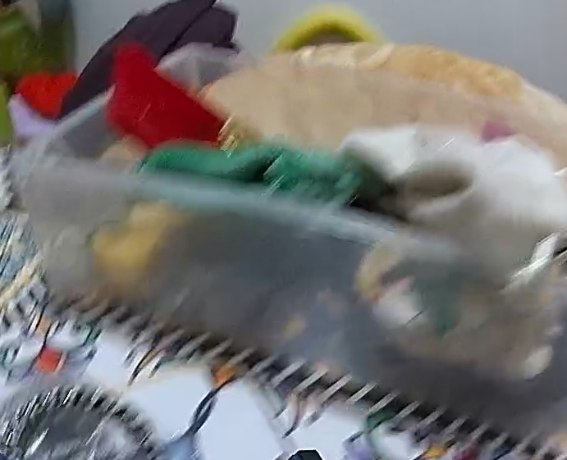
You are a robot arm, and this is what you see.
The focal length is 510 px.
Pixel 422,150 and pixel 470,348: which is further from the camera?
Pixel 422,150.
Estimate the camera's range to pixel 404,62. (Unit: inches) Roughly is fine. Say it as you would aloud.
Thirty inches.
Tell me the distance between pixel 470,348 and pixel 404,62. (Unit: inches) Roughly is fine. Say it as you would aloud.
Twenty-seven inches.
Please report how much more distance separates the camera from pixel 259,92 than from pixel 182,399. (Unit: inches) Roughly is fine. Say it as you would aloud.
Twenty-four inches.
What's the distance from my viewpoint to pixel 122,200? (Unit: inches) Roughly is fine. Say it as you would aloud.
Seven inches.
